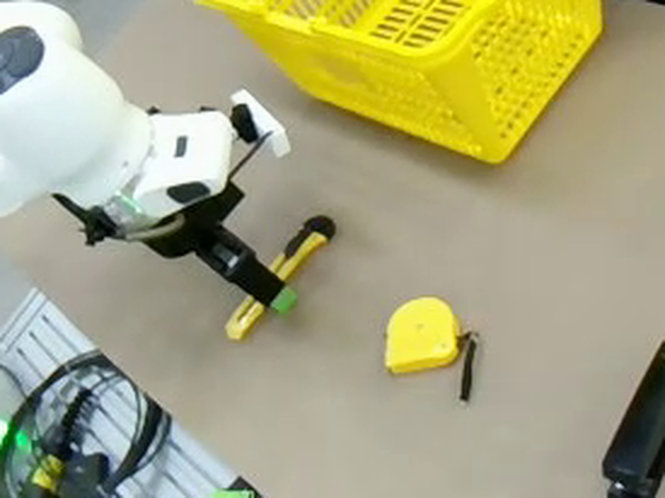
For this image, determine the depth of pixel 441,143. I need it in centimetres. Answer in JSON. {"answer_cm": 83.4}
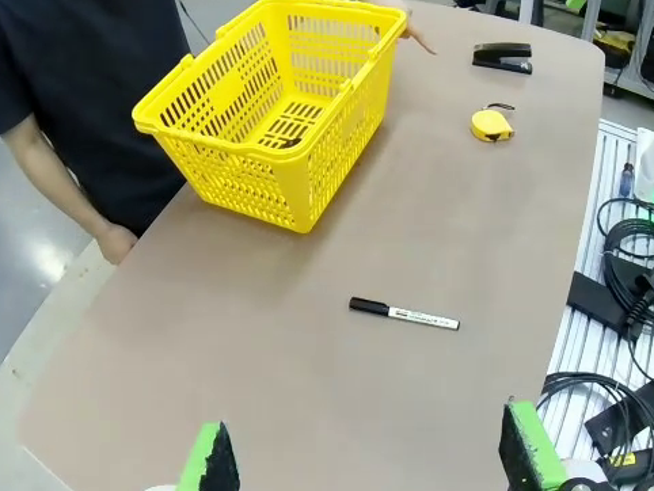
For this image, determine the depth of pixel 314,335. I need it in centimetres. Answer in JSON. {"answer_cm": 59.0}
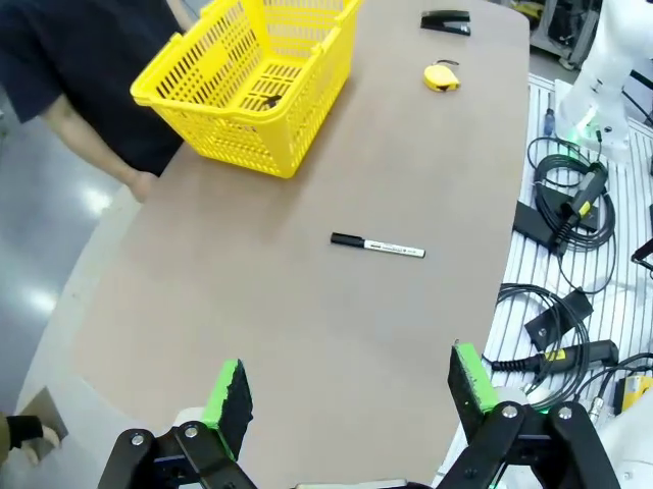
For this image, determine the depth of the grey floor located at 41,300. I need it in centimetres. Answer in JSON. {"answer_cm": 159.0}
